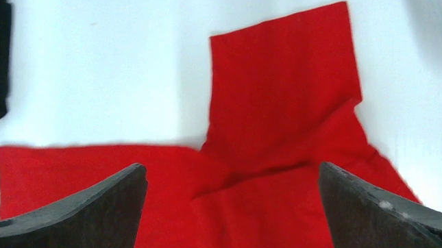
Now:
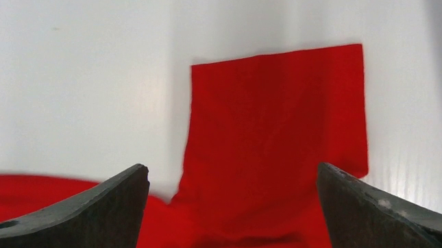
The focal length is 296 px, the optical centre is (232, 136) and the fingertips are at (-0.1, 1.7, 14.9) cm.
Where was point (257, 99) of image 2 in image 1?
[265, 56]
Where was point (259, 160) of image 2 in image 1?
[272, 104]
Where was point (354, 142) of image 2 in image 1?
[348, 77]
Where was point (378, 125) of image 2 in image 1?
[366, 61]
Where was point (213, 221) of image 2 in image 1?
[238, 159]
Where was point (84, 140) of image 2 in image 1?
[123, 110]
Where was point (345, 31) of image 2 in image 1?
out of view
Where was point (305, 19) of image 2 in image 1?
out of view
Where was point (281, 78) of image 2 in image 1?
[283, 38]
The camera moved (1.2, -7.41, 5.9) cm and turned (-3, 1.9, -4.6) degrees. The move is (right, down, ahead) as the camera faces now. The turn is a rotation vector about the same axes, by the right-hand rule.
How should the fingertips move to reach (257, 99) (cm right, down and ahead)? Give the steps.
Same point in image 1: (265, 56)
Lens distortion: small
With the camera's turn undone = (265, 56) rotated by (3, -1.9, 4.6) degrees = (263, 42)
Disparity in y = 42 - 99 = -57 px
Pixels from centre = 42 - 136 = -94 px
Depth = (focal length * move down - pixels from centre * move ahead) / disparity = (296 * (-7.41) - (-94) * 5.9) / (-57) = (-2193.36 - (-554.6)) / (-57) = -1638.76 / (-57) = 28.8 cm
Right of the camera = (x - centre x) * depth / focal length = (257 - 232) * 28.8 / 296 = 2.4 cm
Down from the camera = (y - centre y) * depth / focal length = (99 - 136) * 28.8 / 296 = -3.6 cm
From the fingertips = (right, down, depth) - fingertips = (2.4, -3.6, 28.8) - (-0.1, 1.7, 14.9) = (2.5, -5.3, 13.9) cm
Between the fingers? no
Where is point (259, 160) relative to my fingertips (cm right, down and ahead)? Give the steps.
Same point in image 1: (272, 104)
Lens distortion: small
With the camera's turn undone = (272, 104) rotated by (3, -1.9, 4.6) degrees = (265, 91)
Disparity in y = 91 - 160 = -69 px
Pixels from centre = 91 - 136 = -45 px
Depth = (focal length * move down - pixels from centre * move ahead) / disparity = (296 * (-7.41) - (-45) * 5.9) / (-69) = (-2193.36 - (-265.5)) / (-69) = -1927.86 / (-69) = 27.9 cm
Right of the camera = (x - centre x) * depth / focal length = (259 - 232) * 27.9 / 296 = 2.5 cm
Down from the camera = (y - centre y) * depth / focal length = (160 - 136) * 27.9 / 296 = 2.3 cm
From the fingertips = (right, down, depth) - fingertips = (2.5, 2.3, 27.9) - (-0.1, 1.7, 14.9) = (2.6, 0.6, 13.0) cm
Between the fingers? no
